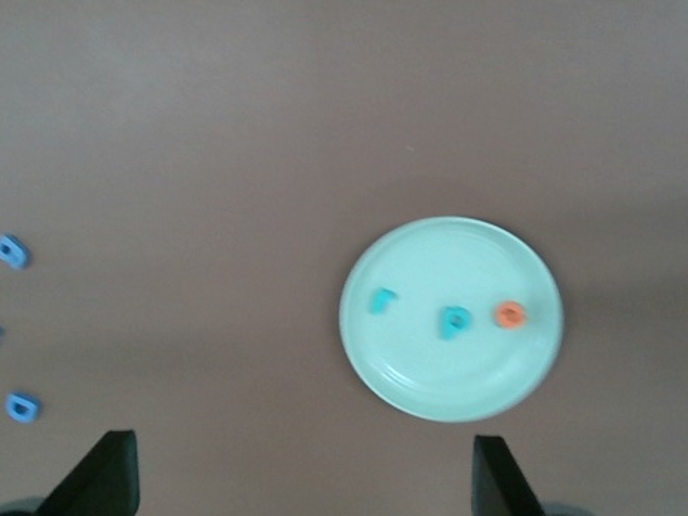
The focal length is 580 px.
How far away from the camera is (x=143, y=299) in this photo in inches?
22.93

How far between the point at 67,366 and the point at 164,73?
32.5 centimetres

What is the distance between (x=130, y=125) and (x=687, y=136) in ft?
1.635

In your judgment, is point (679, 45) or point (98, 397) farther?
point (98, 397)

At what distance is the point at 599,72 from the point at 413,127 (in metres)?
0.163

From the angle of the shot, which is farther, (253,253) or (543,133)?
(253,253)

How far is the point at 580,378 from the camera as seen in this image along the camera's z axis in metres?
0.551

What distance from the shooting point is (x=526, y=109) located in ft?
1.615

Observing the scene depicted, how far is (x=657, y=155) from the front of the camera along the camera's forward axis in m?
0.490

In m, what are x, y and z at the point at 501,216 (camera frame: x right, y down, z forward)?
(0.143, -0.038, 0.519)

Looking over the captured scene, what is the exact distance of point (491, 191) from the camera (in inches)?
20.26

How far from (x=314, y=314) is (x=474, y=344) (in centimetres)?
15.7

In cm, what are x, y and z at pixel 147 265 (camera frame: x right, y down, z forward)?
(-19.5, 0.7, 57.2)

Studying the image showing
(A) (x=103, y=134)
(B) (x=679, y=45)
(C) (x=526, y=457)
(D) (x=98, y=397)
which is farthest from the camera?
(D) (x=98, y=397)

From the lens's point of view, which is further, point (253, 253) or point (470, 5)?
point (253, 253)

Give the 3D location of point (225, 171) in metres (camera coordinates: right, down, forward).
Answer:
(-0.112, -0.081, 0.538)

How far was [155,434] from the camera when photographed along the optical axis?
2.044 feet

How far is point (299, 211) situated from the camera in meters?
0.540

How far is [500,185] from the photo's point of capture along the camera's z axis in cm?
51.2

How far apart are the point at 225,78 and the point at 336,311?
241mm

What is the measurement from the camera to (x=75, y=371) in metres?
0.614

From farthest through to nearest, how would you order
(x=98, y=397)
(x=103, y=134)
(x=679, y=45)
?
(x=98, y=397) → (x=103, y=134) → (x=679, y=45)

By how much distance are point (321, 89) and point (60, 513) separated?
0.442 m
